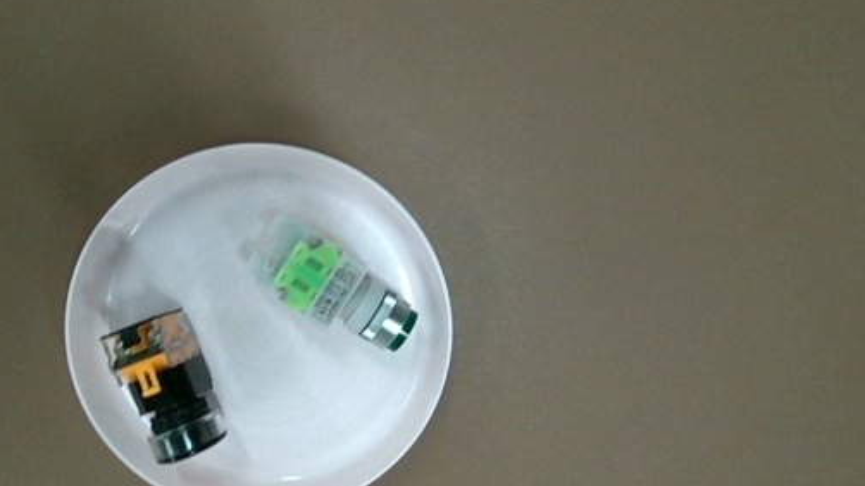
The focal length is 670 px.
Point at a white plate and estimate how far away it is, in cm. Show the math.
Pixel: (323, 407)
Opposite edges: (66, 329), (452, 329)
Apparent size = 452 - 66 = 386 px
Physical size ≈ 18.4 cm
Depth = focal length * physical size / apparent size = 670 * 18.4 / 386 = 31.9 cm
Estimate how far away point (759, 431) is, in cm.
37.5
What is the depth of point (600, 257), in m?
0.35
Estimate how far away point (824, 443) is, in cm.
38.0
